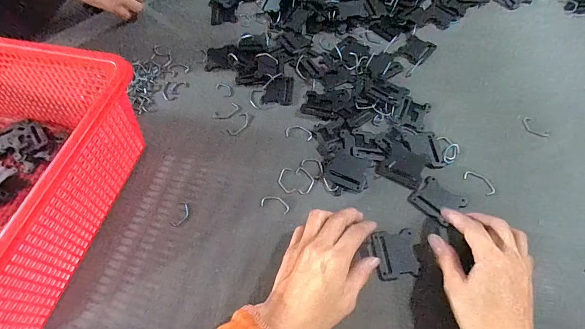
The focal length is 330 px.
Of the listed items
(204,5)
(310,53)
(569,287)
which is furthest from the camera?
(204,5)

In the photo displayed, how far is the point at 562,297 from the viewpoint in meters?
0.327

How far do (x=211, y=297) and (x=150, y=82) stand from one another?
0.344 m

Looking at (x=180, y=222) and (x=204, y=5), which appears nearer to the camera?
(x=180, y=222)

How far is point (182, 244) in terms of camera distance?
376 millimetres

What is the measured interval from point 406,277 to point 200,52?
44.8cm

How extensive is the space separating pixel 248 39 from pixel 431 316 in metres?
0.461

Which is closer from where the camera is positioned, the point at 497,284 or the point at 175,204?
the point at 497,284

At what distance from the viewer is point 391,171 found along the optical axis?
1.316ft

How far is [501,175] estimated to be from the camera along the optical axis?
39.8 cm

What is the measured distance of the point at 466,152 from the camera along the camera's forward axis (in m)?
0.415

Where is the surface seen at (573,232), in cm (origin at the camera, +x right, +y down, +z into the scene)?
(30.3, 7.3, 35.9)

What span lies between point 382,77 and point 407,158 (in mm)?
136

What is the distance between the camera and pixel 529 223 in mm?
368

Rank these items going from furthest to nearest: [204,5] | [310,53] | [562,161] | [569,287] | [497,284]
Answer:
[204,5] → [310,53] → [562,161] → [569,287] → [497,284]

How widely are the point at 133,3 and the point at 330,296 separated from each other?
591 mm

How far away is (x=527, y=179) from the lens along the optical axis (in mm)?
394

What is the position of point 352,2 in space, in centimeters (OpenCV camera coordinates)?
(9.9, -26.7, 55.0)

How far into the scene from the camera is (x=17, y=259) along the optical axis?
0.274 metres

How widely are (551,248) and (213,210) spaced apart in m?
0.370

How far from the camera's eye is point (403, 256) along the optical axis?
0.353 metres

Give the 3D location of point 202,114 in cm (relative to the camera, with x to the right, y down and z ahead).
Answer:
(-12.9, -7.1, 47.6)

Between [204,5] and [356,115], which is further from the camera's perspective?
[204,5]
